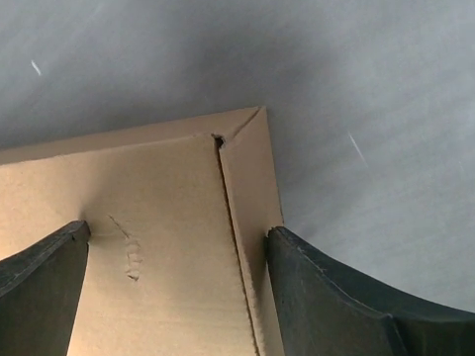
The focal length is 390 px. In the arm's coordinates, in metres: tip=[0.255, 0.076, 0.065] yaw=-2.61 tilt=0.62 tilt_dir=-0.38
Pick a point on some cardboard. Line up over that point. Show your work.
Cardboard: at (175, 340)
Where the gripper would land: (175, 233)
Gap right in the picture ≈ 0.005 m
Gap up in the picture ≈ -0.040 m
Picture right, in the arm's axes = (cos(yaw), sin(yaw)) = (cos(-2.61), sin(-2.61)) = (-0.862, -0.507)
Picture up, in the arm's axes = (-sin(yaw), cos(yaw)) = (0.507, -0.862)
Move = gap right × picture right + gap up × picture up = 0.005 × (-0.862, -0.507) + (-0.040) × (0.507, -0.862) = (-0.025, 0.032) m
Target = tip + move = (0.255, 0.076) + (-0.025, 0.032) = (0.230, 0.108) m
Distance to move = √((-0.025)² + 0.032²) = 0.041 m
Already lined up (within 0.02 m)? 0.041 ≥ 0.02, so no
